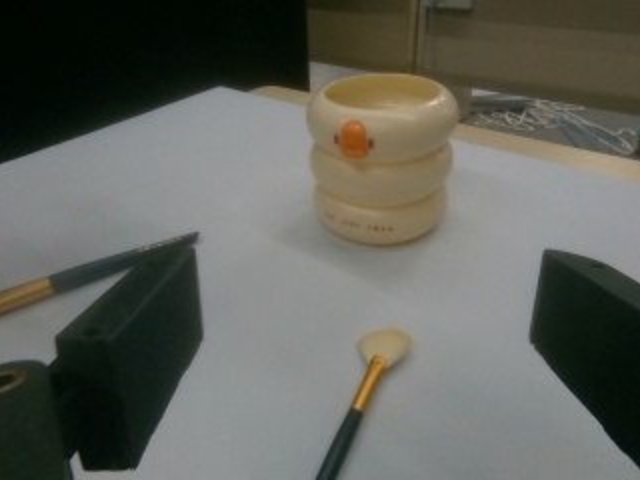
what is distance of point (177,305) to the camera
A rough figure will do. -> Close to 9cm.
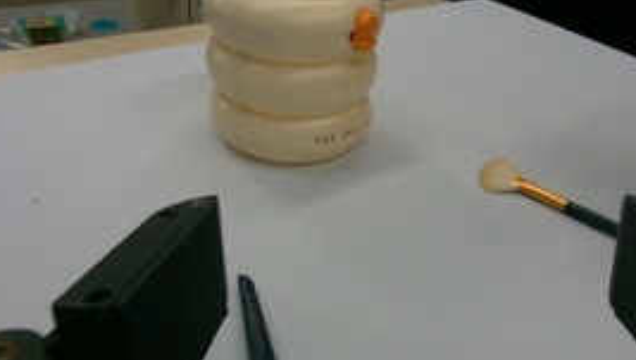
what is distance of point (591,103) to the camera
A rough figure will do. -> Close to 42cm.
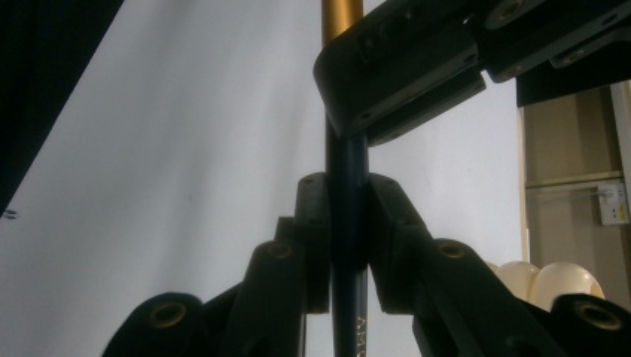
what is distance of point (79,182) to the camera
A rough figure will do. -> Close to 12cm.
